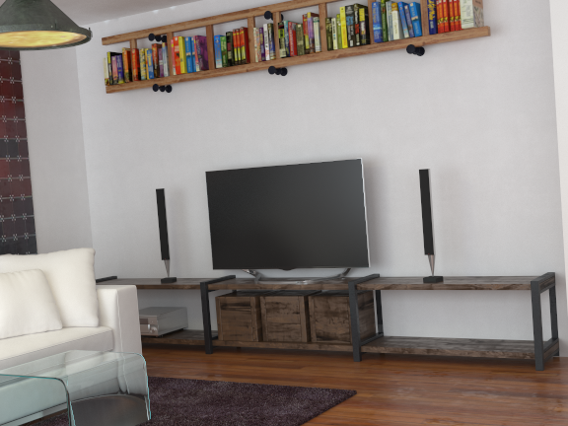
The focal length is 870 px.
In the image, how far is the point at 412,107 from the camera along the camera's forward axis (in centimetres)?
557

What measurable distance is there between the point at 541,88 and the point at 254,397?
2.45m

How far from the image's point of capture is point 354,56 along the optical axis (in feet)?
18.5

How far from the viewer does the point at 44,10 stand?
4135mm

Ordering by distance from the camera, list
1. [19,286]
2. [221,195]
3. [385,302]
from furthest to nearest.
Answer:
[221,195] > [385,302] > [19,286]

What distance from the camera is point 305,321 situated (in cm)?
575

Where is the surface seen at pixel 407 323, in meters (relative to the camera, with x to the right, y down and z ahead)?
(0.81, 0.72, 5.69)

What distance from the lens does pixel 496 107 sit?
5294 millimetres

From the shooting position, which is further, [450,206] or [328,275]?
[328,275]

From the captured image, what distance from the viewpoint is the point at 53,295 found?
16.7ft

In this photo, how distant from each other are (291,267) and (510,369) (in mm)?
1626

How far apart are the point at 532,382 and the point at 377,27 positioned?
2.32 metres

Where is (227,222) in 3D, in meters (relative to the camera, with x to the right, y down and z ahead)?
(-0.40, 0.07, 6.13)

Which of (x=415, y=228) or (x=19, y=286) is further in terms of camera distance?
(x=415, y=228)

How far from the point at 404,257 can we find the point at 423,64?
4.06ft

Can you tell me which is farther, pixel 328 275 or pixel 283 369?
pixel 328 275

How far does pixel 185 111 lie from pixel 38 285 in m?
2.00

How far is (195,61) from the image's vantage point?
20.4 feet

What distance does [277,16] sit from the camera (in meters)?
5.87

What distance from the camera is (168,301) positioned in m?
6.70

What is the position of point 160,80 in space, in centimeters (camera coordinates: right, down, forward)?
(-90, -97, 640)

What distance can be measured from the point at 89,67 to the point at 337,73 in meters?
2.22

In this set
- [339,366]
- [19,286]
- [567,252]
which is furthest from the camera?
[339,366]
